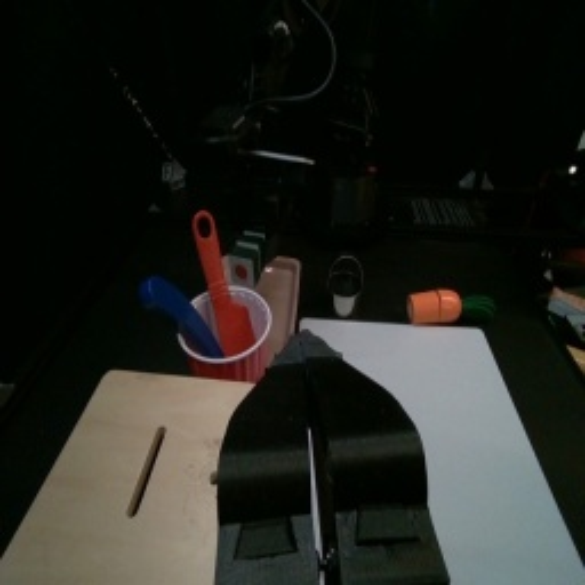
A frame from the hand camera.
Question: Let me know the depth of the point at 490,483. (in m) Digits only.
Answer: 0.38

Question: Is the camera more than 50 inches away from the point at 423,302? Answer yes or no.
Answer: No

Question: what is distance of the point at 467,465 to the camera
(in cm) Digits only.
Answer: 40

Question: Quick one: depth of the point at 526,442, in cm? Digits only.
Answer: 42

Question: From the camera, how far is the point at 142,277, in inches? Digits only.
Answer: 26

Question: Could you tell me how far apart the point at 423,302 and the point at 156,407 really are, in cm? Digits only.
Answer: 40

